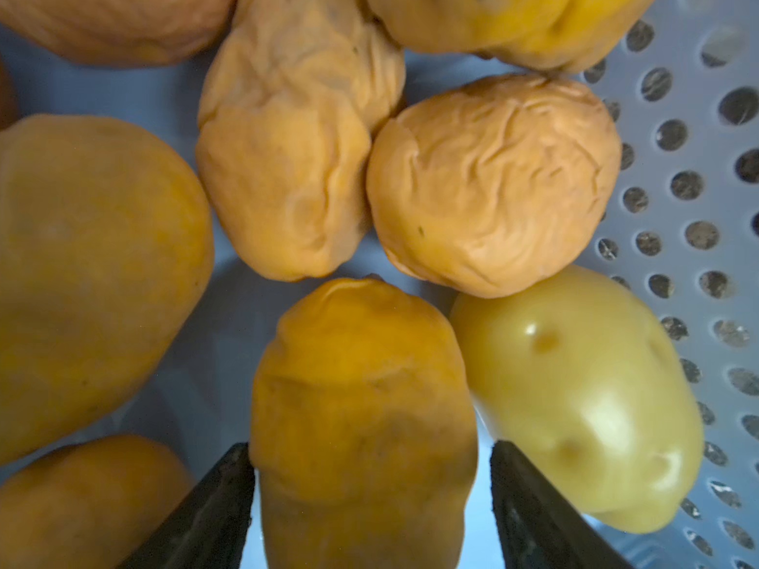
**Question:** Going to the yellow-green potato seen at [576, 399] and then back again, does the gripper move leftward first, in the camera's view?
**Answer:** No

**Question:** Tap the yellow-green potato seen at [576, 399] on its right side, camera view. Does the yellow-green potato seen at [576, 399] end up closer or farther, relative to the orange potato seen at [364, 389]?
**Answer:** Closer

